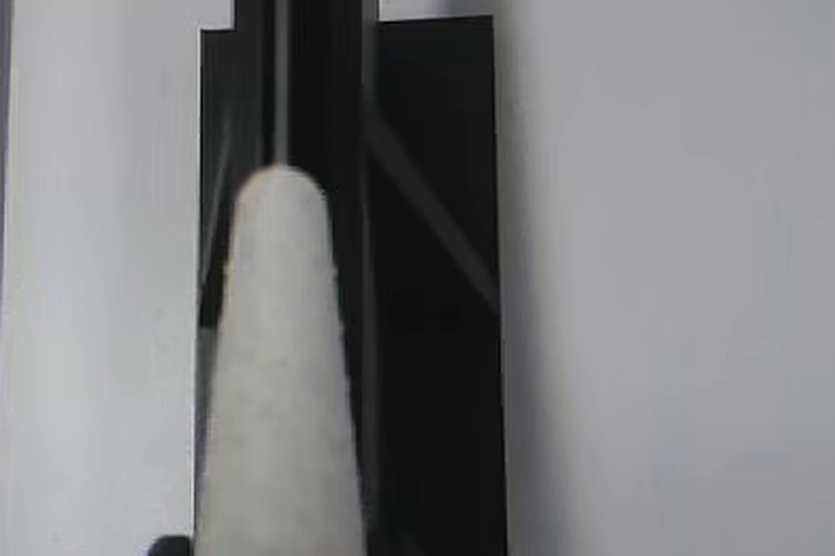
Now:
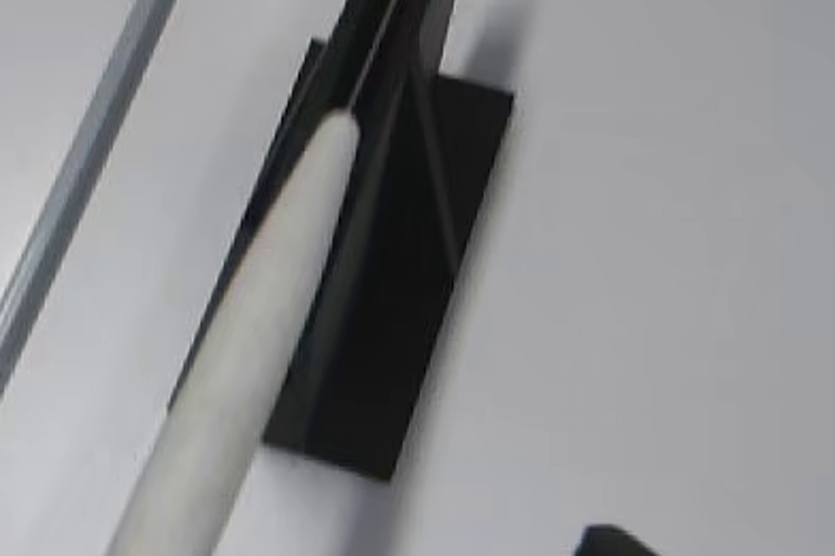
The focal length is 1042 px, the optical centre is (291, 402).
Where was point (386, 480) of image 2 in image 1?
out of view
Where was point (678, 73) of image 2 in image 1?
out of view
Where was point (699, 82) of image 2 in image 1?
out of view
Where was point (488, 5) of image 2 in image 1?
out of view
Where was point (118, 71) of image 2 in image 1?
out of view
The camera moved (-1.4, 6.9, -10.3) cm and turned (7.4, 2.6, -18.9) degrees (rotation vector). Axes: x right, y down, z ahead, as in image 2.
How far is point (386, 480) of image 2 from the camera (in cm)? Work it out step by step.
Same point in image 1: out of view, so can't triangulate
Estimated depth ≈ 34.3 cm
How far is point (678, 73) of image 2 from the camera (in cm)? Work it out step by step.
Same point in image 1: out of view, so can't triangulate
Estimated depth ≈ 38.6 cm
